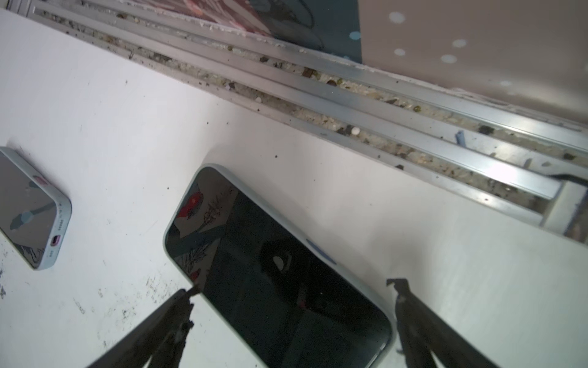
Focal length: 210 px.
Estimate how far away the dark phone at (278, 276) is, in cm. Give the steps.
Actual size ≈ 7.5 cm
Edges: (234, 331), (309, 240)
Size in pixels = √((309 - 234)² + (331 - 240)²) = 118 px
Distance from the camera = focal length × actual size / size in pixels = 210 × 7.5 / 118 = 13.3 cm
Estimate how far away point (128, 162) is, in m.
0.18
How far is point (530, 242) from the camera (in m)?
0.10
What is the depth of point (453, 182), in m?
0.12
